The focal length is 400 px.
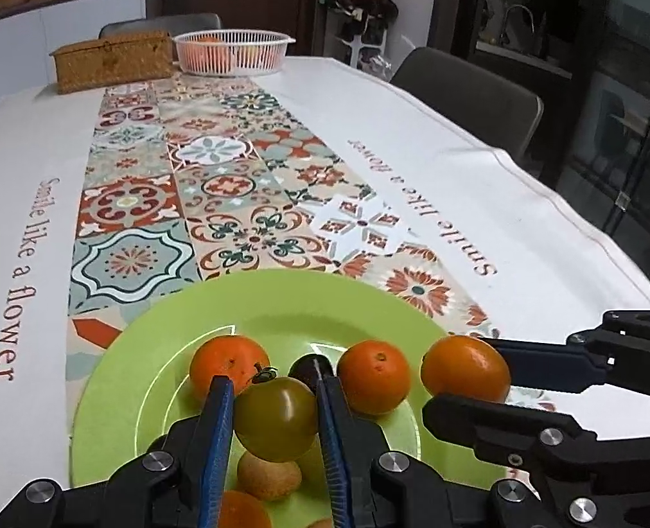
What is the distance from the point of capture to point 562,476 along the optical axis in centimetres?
7.8

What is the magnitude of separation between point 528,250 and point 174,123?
0.47 meters

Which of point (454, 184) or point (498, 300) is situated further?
point (454, 184)

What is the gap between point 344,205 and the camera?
0.38 m

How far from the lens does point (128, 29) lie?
2.769 feet

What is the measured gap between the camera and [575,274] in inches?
13.86

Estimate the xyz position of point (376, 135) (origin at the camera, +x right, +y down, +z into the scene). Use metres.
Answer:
(0.075, -0.182, 0.539)

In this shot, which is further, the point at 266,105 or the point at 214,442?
the point at 266,105

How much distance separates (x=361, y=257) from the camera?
1.036ft

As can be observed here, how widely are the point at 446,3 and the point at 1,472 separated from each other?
202.6cm

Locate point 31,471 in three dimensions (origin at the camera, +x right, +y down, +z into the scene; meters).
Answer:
(-0.150, 0.108, 0.141)

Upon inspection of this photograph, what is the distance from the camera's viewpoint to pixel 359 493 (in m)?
0.07

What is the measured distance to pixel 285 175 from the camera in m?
0.41

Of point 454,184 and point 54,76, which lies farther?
point 54,76

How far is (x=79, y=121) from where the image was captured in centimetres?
50.6

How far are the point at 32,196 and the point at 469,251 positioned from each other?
446 mm

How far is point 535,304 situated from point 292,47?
227.1 centimetres

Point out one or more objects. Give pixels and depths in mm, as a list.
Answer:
- green-brown tomato (277, 420): 108 mm
- plate orange (373, 376): 187 mm
- green plate (344, 301): 249 mm
- wicker box (113, 60): 642 mm
